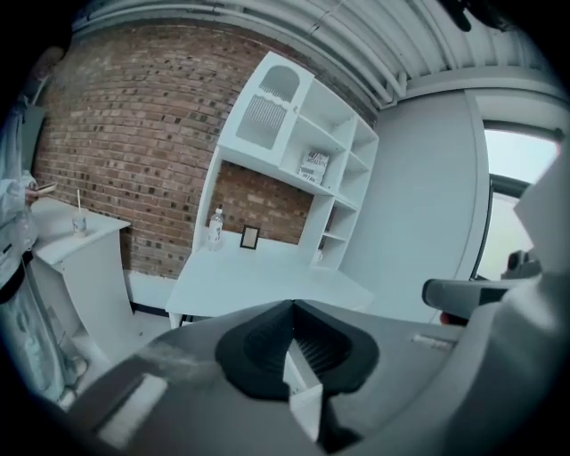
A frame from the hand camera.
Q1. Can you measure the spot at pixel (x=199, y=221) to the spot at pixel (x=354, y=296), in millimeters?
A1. 875mm.

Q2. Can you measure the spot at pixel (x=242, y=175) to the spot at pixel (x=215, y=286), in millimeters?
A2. 681mm.

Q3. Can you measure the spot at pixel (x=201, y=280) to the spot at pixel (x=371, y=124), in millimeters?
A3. 1959mm.

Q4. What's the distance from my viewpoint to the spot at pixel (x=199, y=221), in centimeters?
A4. 53.3cm.

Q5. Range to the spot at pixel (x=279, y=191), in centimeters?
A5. 94.5cm.

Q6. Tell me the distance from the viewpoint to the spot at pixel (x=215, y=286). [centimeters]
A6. 41.5cm.

